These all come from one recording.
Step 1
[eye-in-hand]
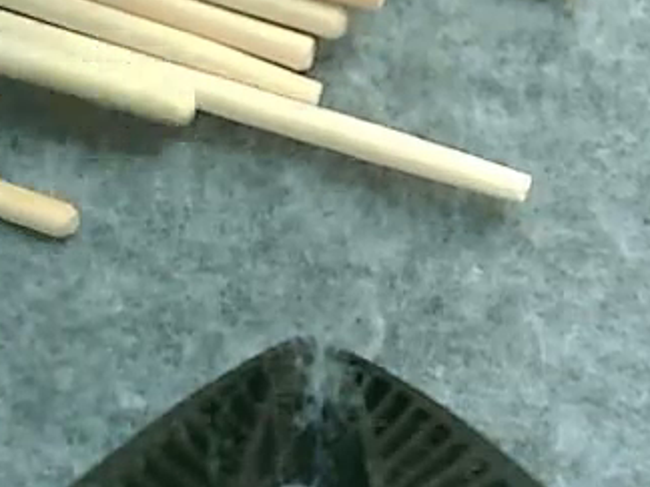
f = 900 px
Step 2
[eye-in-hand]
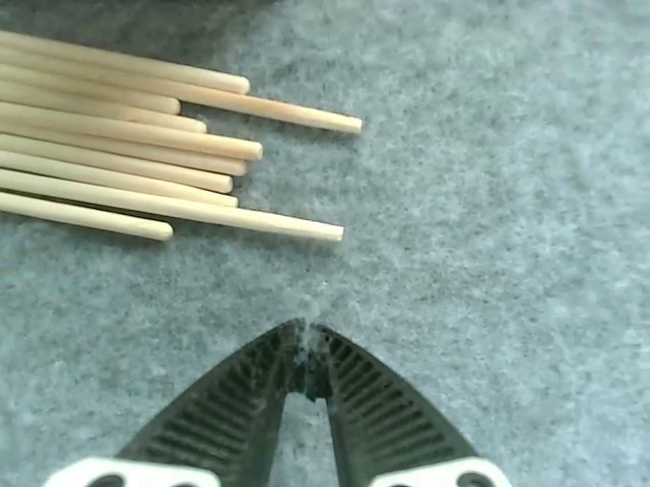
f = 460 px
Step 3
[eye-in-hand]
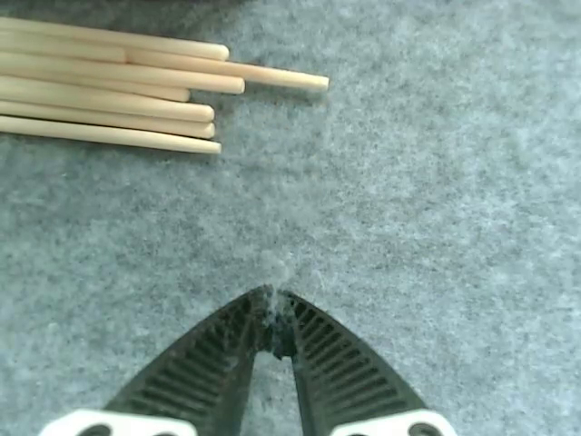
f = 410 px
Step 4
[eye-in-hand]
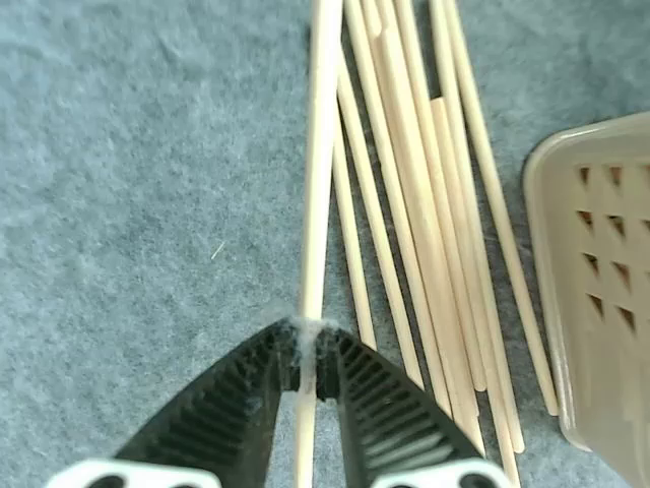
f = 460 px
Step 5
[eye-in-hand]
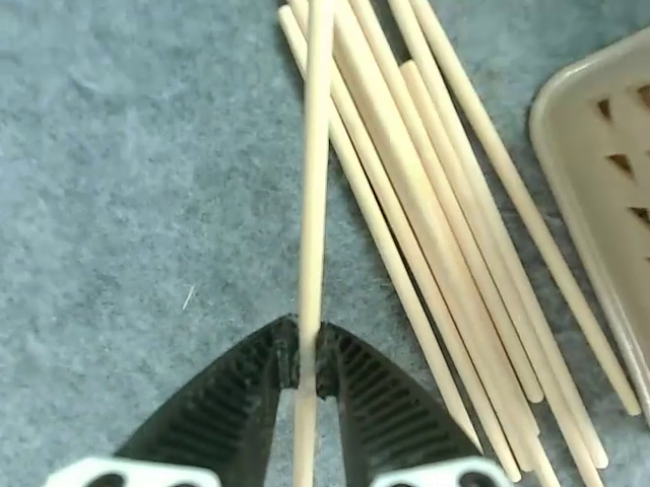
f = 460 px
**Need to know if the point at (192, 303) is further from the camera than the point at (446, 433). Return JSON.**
{"result": true}

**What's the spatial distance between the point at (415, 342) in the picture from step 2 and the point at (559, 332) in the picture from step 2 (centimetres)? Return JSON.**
{"result_cm": 4.2}

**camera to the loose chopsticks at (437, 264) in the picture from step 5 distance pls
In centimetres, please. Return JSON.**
{"result_cm": 15.1}

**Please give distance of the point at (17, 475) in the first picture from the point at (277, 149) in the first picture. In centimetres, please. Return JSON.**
{"result_cm": 6.3}

